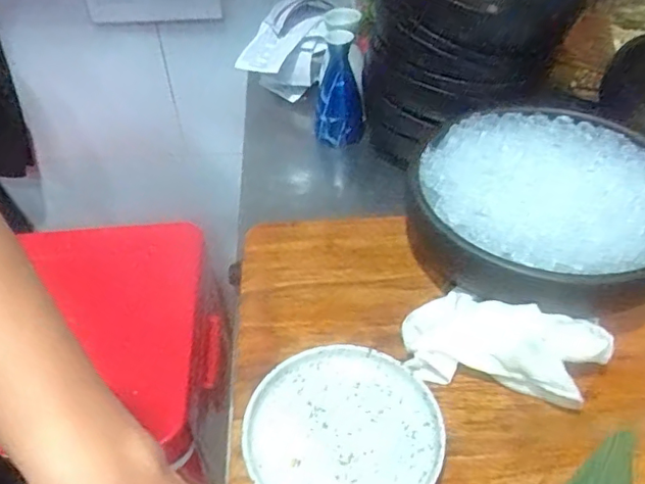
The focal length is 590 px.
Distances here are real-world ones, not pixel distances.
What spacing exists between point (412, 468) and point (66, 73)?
2.973ft

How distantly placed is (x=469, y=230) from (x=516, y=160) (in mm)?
99

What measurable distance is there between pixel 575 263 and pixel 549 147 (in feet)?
0.493

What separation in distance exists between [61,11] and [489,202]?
2.558 feet

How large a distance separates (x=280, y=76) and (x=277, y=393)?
49.3cm

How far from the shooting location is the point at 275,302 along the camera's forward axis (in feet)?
1.688

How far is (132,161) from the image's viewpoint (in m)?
1.103

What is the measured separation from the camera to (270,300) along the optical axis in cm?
51.5

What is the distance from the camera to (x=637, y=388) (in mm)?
446

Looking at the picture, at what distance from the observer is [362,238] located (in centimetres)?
56.4

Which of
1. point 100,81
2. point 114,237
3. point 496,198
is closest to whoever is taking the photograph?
point 496,198

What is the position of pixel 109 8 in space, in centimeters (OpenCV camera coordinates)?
(-33.5, -36.7, 91.5)

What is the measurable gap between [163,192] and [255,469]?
825 millimetres

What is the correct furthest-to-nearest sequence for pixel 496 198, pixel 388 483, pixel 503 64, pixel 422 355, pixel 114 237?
1. pixel 114 237
2. pixel 503 64
3. pixel 496 198
4. pixel 422 355
5. pixel 388 483

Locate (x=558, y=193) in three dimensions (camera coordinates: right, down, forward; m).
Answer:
(0.198, -0.041, 0.497)

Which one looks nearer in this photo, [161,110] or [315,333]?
[315,333]

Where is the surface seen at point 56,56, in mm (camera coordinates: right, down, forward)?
(-452, -315, 986)

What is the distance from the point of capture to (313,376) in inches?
17.68

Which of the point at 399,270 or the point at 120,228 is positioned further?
the point at 120,228

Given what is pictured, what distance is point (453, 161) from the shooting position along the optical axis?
0.529 meters

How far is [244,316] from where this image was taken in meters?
0.508

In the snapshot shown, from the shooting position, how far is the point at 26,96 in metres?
1.038

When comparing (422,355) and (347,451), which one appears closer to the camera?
(347,451)
